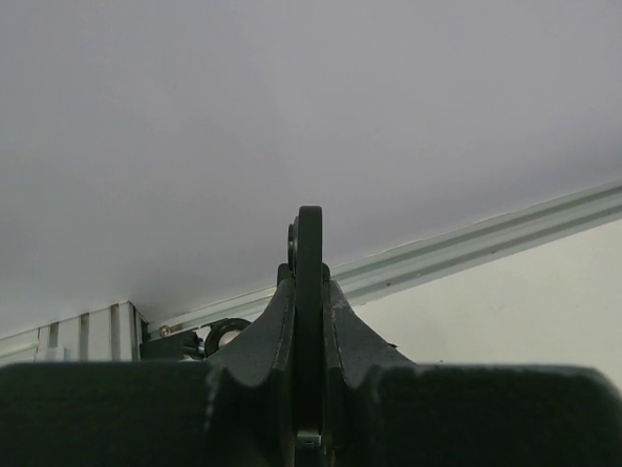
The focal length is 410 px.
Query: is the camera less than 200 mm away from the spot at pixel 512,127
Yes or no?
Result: No.
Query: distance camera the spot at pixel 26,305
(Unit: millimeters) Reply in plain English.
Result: The camera is 388 mm from the spot at pixel 26,305.
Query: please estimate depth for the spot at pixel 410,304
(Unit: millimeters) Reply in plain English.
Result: I'd estimate 391 mm.
